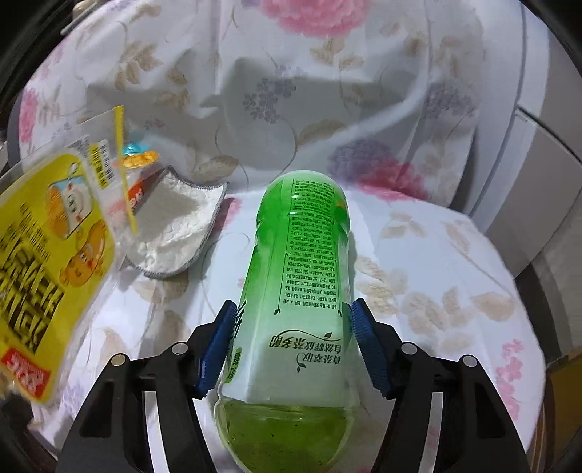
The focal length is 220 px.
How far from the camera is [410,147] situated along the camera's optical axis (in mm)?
220

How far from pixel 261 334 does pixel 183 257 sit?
0.448ft

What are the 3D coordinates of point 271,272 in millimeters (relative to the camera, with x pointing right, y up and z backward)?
(-11, -12, -108)

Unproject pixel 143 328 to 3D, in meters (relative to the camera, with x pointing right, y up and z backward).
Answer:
(-0.118, -0.064, -0.141)

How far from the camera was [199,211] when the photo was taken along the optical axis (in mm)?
220

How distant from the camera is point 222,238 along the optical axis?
0.689ft

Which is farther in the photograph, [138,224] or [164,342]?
[138,224]

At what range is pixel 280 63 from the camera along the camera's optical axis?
16.0cm

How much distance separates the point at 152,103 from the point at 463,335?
363 millimetres

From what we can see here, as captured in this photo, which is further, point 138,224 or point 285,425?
point 138,224

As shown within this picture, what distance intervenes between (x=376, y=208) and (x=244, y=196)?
15.4 cm

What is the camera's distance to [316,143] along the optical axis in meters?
0.235

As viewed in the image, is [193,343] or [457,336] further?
[457,336]

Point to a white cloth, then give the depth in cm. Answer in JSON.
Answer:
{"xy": [175, 226], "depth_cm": 20.8}

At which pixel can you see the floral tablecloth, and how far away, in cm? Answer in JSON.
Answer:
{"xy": [437, 273], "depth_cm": 16.8}

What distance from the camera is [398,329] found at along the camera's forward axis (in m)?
0.142

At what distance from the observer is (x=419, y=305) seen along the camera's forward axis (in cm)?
15.1

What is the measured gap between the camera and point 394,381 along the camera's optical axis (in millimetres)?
62

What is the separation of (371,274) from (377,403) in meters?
0.103

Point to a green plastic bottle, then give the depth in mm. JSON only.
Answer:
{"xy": [302, 269], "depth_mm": 111}
